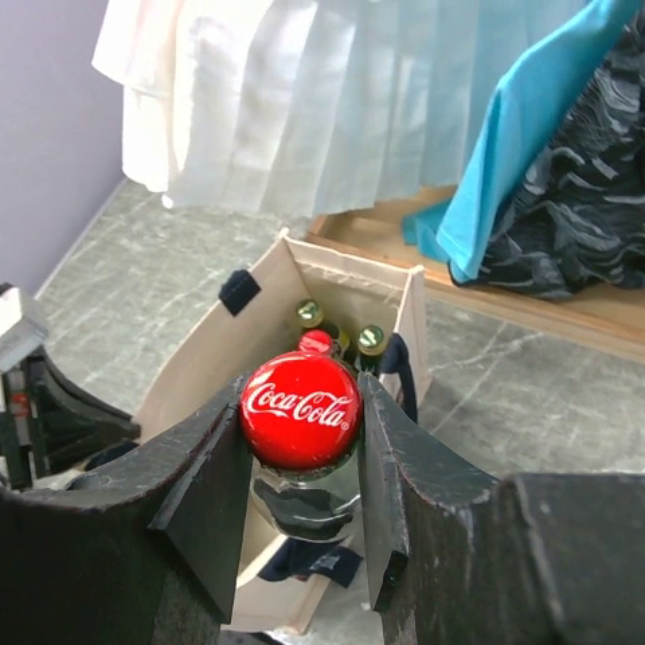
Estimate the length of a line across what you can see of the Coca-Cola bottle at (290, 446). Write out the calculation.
Physical span ≈ 1.8 cm
Edge pixels: (250, 446), (354, 446)
Span in the image = 354 − 250 = 104 px
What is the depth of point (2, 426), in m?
0.354
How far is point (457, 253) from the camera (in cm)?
52.0
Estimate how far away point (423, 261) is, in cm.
76.1
